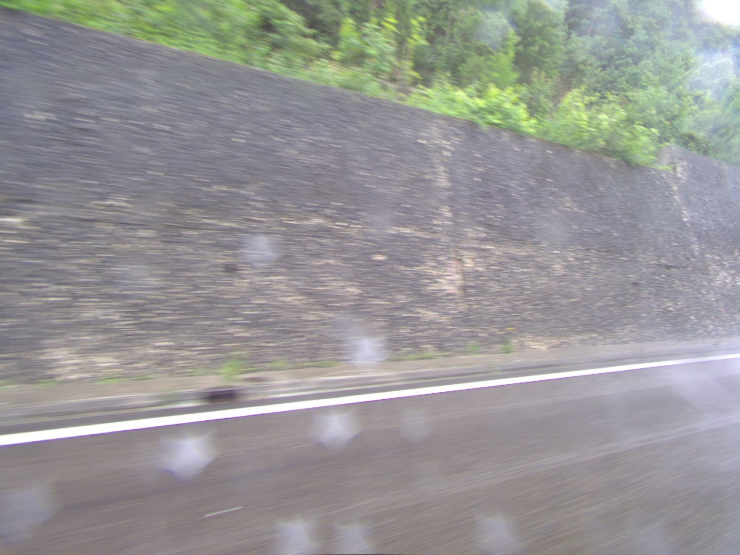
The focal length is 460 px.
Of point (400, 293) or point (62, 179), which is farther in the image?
point (400, 293)

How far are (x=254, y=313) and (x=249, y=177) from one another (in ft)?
7.29

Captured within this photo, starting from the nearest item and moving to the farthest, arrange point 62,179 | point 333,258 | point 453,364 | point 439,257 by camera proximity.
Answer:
point 62,179
point 333,258
point 453,364
point 439,257

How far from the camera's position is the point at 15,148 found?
6.05 m

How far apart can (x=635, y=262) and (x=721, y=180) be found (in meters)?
8.10

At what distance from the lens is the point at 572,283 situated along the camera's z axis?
10979 millimetres

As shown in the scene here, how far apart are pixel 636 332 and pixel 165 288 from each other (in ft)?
36.7

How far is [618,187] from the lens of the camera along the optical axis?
520 inches

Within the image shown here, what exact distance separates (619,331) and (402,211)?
21.9 ft

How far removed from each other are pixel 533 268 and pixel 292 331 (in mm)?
5996

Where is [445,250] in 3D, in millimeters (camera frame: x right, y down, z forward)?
(1533, -530, 9250)

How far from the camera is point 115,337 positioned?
5999mm

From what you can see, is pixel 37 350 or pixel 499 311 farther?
pixel 499 311

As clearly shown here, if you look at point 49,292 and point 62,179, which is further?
point 62,179

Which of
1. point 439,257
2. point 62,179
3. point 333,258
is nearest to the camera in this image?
point 62,179

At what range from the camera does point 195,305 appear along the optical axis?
21.7 ft

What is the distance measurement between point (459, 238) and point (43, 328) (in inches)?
286

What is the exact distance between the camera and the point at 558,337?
1024 cm

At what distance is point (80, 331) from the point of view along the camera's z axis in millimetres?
5855

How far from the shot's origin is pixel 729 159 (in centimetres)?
1799

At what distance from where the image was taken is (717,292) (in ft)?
47.2

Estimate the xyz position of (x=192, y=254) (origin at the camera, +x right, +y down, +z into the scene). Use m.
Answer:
(-2.65, -0.33, 6.77)

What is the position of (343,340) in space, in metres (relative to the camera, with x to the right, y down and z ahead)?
(-0.44, 1.01, 7.62)
